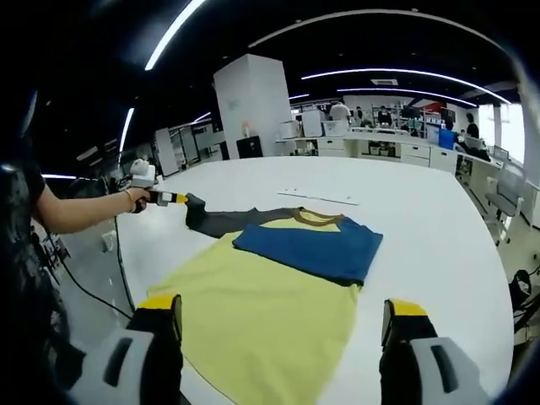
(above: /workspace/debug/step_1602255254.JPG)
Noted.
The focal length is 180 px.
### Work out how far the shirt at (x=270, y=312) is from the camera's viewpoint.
0.236 m.

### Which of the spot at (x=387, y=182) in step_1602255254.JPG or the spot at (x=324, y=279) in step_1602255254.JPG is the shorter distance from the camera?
The spot at (x=324, y=279) in step_1602255254.JPG.

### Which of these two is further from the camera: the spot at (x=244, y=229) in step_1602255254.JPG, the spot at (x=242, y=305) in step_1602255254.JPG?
The spot at (x=244, y=229) in step_1602255254.JPG.

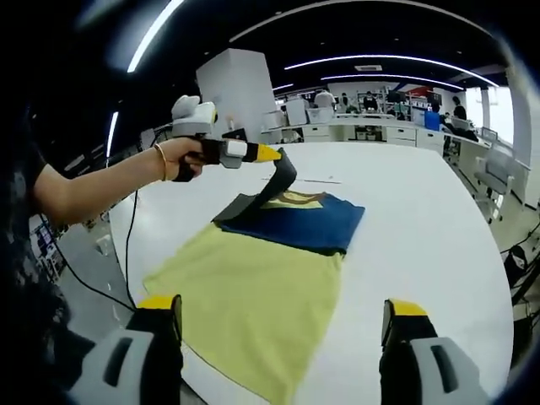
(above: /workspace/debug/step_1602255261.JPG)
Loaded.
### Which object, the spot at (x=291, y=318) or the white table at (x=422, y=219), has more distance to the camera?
The white table at (x=422, y=219).

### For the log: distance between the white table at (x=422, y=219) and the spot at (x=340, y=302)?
0.248 m.

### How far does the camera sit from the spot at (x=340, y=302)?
0.203 m.

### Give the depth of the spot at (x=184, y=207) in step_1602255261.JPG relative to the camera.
0.599 m.

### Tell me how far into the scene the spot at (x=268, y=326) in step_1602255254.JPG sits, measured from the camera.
0.216 m.

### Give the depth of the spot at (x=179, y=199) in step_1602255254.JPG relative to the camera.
0.440 m.

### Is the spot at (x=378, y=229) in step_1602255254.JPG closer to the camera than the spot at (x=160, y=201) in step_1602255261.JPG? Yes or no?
Yes.

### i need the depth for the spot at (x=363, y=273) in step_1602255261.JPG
0.230 m.

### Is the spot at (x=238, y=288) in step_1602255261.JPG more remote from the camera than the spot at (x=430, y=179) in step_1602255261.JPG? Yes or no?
No.

